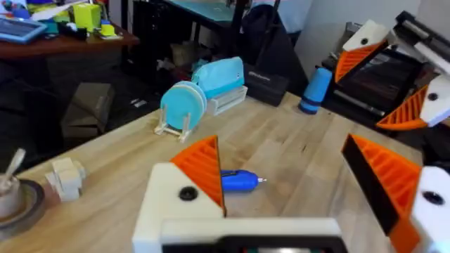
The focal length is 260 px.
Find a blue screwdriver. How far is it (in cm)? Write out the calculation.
Pixel: (241, 180)
Endpoints: (243, 170), (244, 191)
Apparent span = sqrt((244 - 243)^2 + (191 - 170)^2) = 21 px
Physical span: about 4.5 cm
Distance = focal length * physical span / apparent span = 260 * 4.5 / 21 = 55.7 cm
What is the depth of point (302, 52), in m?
2.570
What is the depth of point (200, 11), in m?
1.994
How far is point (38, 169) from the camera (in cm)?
51.3
